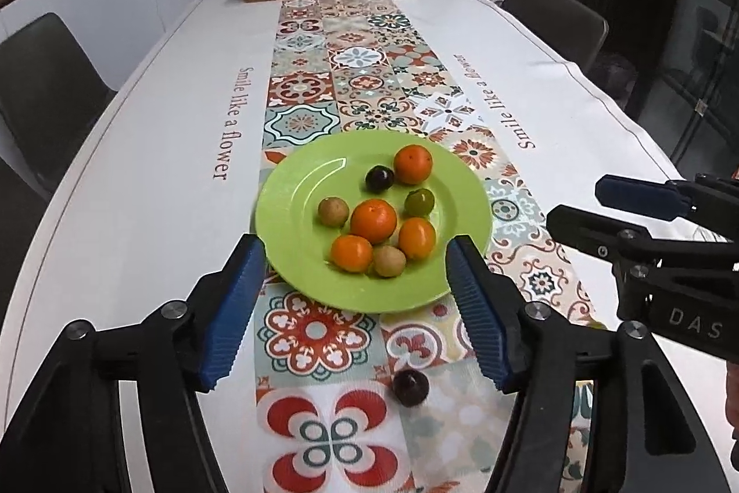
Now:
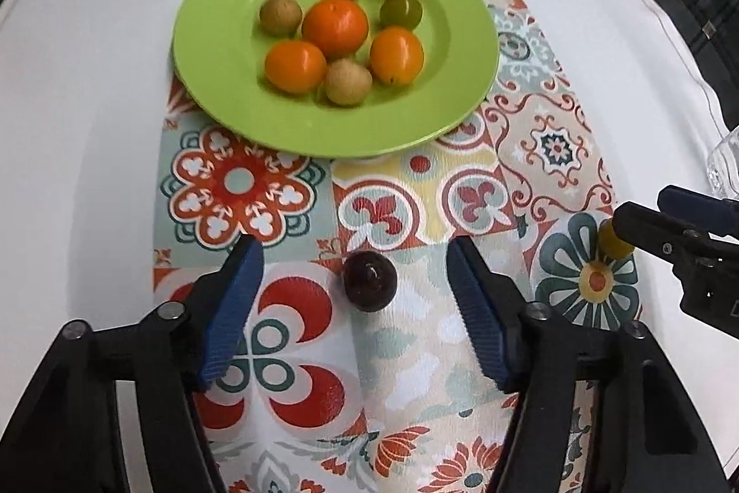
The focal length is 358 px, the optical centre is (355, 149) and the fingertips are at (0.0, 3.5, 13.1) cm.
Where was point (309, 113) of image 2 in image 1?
[362, 283]
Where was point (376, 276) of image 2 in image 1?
[415, 382]
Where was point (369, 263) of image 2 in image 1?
[409, 374]
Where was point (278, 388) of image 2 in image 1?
[350, 461]
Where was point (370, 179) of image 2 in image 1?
[406, 324]
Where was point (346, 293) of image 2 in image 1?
[395, 397]
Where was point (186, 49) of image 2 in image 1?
[267, 236]
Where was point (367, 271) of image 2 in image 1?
[408, 379]
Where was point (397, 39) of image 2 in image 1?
[417, 227]
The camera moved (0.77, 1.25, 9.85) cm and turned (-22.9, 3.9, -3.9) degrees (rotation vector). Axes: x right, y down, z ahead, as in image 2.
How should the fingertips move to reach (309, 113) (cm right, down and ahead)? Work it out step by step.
Same point in image 1: (362, 283)
Lens distortion: small
Without the rotation = (362, 283) rotated by (22.9, -3.9, 3.9) degrees = (334, 134)
Shift in x = 334 - 309 = 25 px
Pixels from centre = 334 - 355 = -21 px
Depth = (focal length × move right - pixels from centre × move ahead) / shift = (358 × 0.77 - (-21) × 9.85) / 25 = (275.66 - (-206.85)) / 25 = 482.51 / 25 = 19.3 cm
Right of the camera = (x - centre x) × depth / focal length = (309 - 355) × 19.3 / 358 = -2.5 cm
Down from the camera = (y - centre y) × depth / focal length = (113 - 149) × 19.3 / 358 = -1.9 cm
Offset = (right, down, depth) - fingertips = (-2.5, -1.9, 19.3) - (0.0, 3.5, 13.1) = (-2.5, -5.4, 6.2) cm
Between the fingers? no
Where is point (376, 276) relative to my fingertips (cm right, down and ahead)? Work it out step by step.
Same point in image 1: (415, 382)
Lens distortion: too large to triangulate
Estimated depth ≈ 14.7 cm
Right of the camera ≈ 0.9 cm
Down from the camera ≈ 5.5 cm
Offset = (right, down, depth) - fingertips = (0.9, 5.5, 14.7) - (0.0, 3.5, 13.1) = (0.9, 2.0, 1.6) cm
Between the fingers? no
